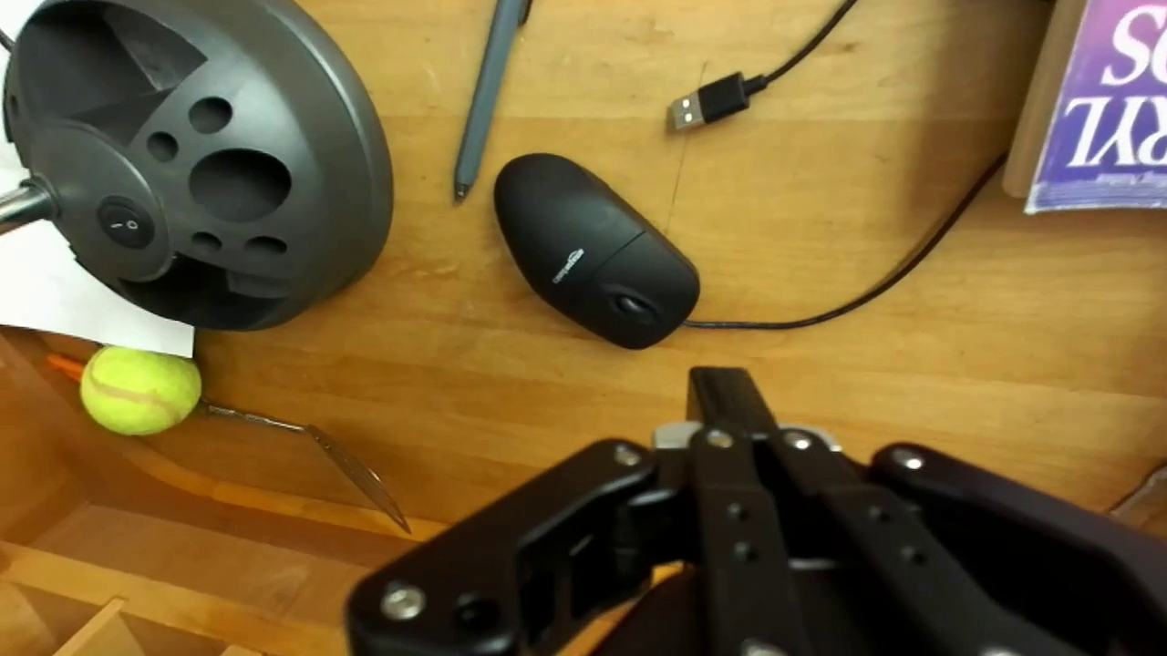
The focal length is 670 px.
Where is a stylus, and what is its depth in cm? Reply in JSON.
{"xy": [488, 101], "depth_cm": 28.9}
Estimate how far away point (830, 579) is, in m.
0.091
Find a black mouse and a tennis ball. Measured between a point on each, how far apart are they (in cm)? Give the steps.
Black mouse: at (583, 245), depth: about 28.7 cm
Tennis ball: at (141, 389), depth: about 40.8 cm
Offset across the image: about 28.0 cm
Depth offset = 40.8 - 28.7 = 12.1 cm
Distance = sqrt(offset across the image^2 + depth offset^2) = sqrt(28.0^2 + 12.1^2) = 30.5 cm
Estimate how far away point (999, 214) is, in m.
0.258
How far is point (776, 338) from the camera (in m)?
0.314
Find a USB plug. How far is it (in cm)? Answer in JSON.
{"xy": [712, 103], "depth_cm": 25.9}
